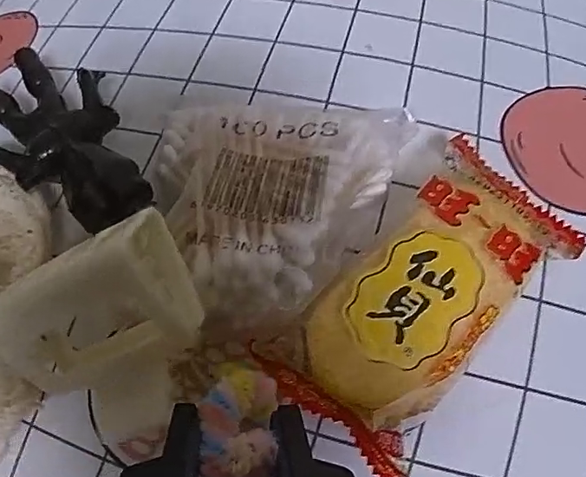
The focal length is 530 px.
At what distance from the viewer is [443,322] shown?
0.140 m

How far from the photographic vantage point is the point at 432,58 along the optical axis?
0.704ft

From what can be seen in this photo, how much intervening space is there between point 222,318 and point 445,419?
7.4 centimetres

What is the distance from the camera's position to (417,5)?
0.231 meters

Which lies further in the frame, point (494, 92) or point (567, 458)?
point (494, 92)

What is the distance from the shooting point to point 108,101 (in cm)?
21.7

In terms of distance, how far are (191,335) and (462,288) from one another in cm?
7.6

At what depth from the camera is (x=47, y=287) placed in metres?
0.121

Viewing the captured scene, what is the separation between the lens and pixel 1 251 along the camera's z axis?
172 mm

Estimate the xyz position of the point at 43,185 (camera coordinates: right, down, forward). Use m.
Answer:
(-0.092, -0.021, 0.182)

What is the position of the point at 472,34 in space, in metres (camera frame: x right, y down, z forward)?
(0.083, -0.093, 0.221)

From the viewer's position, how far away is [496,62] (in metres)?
0.212

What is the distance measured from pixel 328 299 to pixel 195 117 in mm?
85

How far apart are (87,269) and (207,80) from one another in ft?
0.403

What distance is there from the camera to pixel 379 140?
17.8 centimetres

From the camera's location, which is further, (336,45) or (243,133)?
(336,45)

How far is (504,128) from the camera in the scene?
196 mm

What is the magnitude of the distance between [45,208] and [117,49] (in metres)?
0.099

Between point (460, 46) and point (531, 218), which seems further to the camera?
point (460, 46)

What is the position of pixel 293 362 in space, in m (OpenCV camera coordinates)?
(0.000, 0.035, 0.147)

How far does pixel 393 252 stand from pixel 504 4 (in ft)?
0.533
